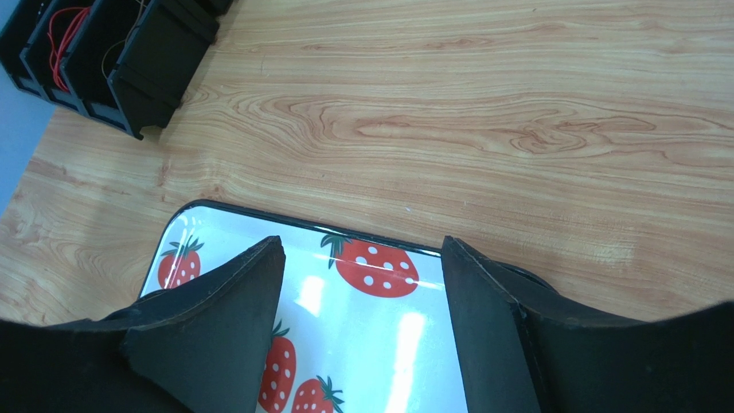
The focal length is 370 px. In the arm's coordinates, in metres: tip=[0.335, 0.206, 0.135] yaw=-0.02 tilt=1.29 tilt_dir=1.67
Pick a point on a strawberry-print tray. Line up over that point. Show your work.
Strawberry-print tray: pixel (363, 359)
Spot straight below the gripper: (433, 289)
Offset right in the picture: about -0.054 m
Offset up in the picture: about -0.043 m
Picture right, in the arm's axes = (cos(yaw), sin(yaw)) = (cos(-0.02), sin(-0.02)) = (1.000, -0.020)
Picture up, in the arm's axes = (-sin(yaw), cos(yaw)) = (0.020, 1.000)
Move = offset right * picture right + offset up * picture up = -0.054 * (1.000, -0.020) + (-0.043) * (0.020, 1.000) = (-0.055, -0.042) m
Target = tip + move = (0.335, 0.206) + (-0.055, -0.042) = (0.280, 0.164) m
Length of the move = sqrt((-0.055)^2 + (-0.042)^2) = 0.069 m
Already lined up (within 0.02 m)? 0.069 >= 0.02, so no
